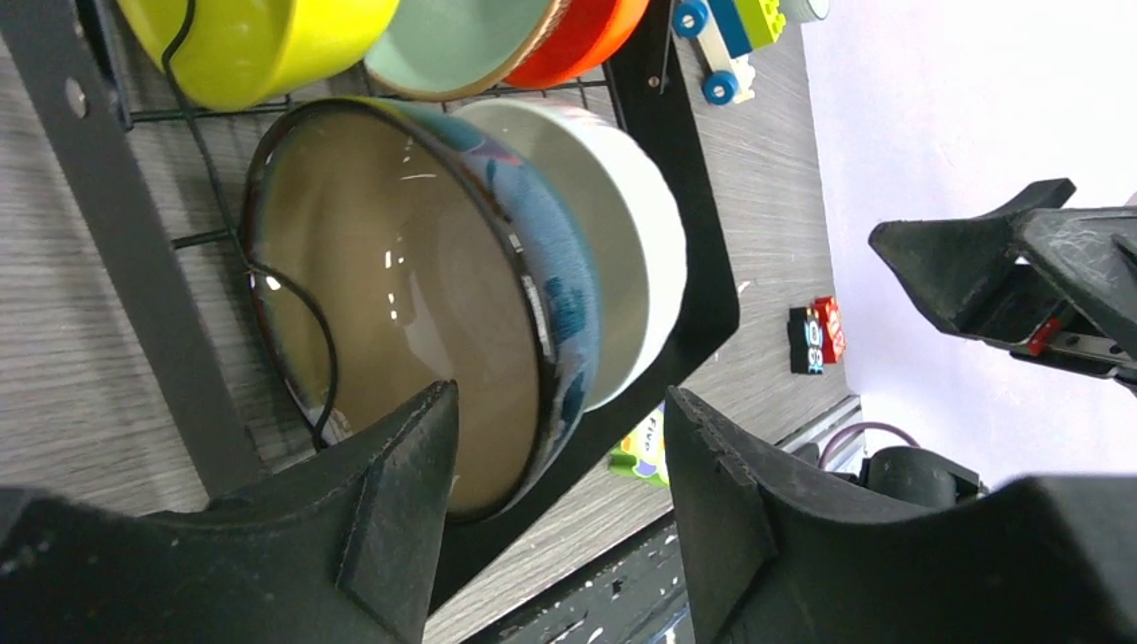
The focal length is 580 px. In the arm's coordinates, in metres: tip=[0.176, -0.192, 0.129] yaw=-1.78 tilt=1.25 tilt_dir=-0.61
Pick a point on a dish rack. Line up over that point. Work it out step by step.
Dish rack: pixel (105, 103)
Where the gripper would land: (558, 395)
Offset right in the image ≈ -0.093 m
Offset up in the image ≈ 0.058 m
Image right, in the arm's axes = (cos(yaw), sin(yaw)) = (cos(-1.78), sin(-1.78)) = (-0.208, -0.978)
Image up, in the arm's axes = (-sin(yaw), cos(yaw)) = (0.978, -0.208)
Move = offset right * image right + offset up * image up = -0.093 * (-0.208, -0.978) + 0.058 * (0.978, -0.208) = (0.076, 0.079) m
Goal = tip + move = (0.176, -0.192) + (0.076, 0.079) = (0.252, -0.113) m
Distance to move = sqrt(0.076^2 + 0.079^2) = 0.110 m
Lined up already (within 0.02 m)? 0.110 >= 0.02, so no
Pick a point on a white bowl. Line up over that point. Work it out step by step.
White bowl: pixel (590, 160)
Where the gripper would land: (558, 395)
Offset right in the image ≈ 0.014 m
Offset up in the image ≈ 0.070 m
Image right, in the arm's axes = (cos(yaw), sin(yaw)) = (cos(-1.78), sin(-1.78)) = (-0.208, -0.978)
Image up, in the arm's axes = (-sin(yaw), cos(yaw)) = (0.978, -0.208)
Move = offset right * image right + offset up * image up = 0.014 * (-0.208, -0.978) + 0.070 * (0.978, -0.208) = (0.066, -0.028) m
Goal = tip + move = (0.176, -0.192) + (0.066, -0.028) = (0.242, -0.220) m
Distance to move = sqrt(0.066^2 + (-0.028)^2) = 0.072 m
Lined up already (within 0.02 m)? 0.072 >= 0.02, so no
